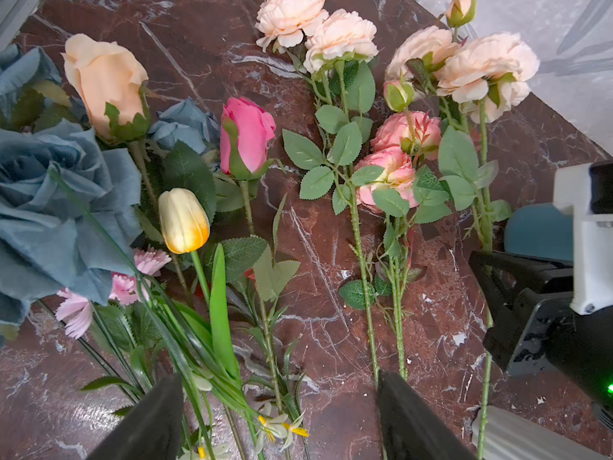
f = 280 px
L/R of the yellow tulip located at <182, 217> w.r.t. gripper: left
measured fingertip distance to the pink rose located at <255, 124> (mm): 174
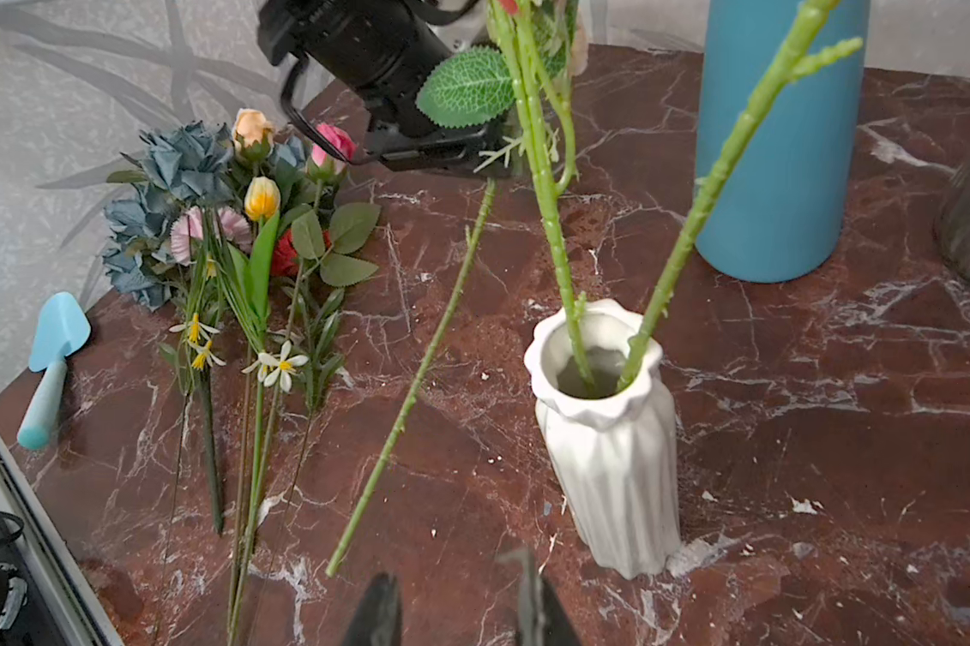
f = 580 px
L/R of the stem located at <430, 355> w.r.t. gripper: left
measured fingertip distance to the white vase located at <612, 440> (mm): 144
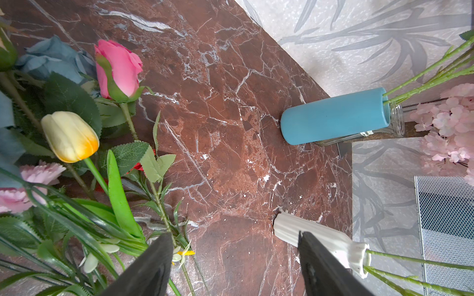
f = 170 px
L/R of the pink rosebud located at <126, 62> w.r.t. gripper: left
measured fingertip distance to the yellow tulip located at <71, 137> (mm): 166
